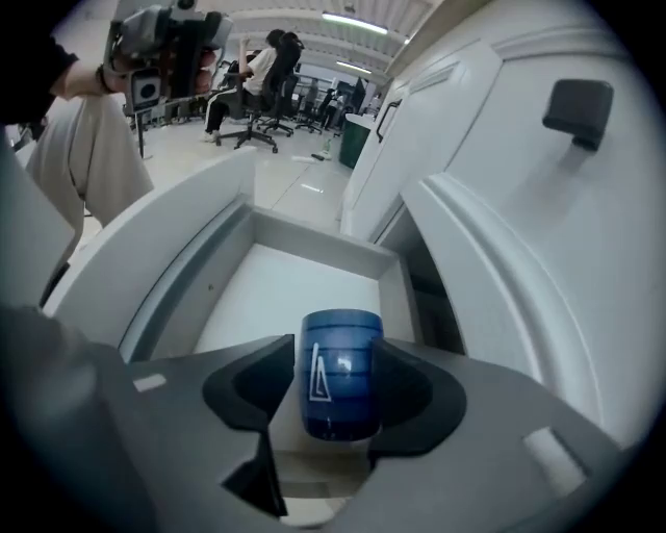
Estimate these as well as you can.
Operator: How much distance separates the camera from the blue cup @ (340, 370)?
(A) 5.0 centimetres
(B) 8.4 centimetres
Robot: B
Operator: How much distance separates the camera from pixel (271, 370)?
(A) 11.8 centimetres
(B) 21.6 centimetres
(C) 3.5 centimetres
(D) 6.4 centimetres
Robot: D
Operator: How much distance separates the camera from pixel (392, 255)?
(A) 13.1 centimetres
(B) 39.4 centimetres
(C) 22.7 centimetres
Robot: C
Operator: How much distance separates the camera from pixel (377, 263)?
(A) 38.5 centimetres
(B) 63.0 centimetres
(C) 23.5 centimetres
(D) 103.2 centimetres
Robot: C
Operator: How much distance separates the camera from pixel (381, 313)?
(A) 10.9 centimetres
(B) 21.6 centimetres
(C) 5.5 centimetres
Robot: B
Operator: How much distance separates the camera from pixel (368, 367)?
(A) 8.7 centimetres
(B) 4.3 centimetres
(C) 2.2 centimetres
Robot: A
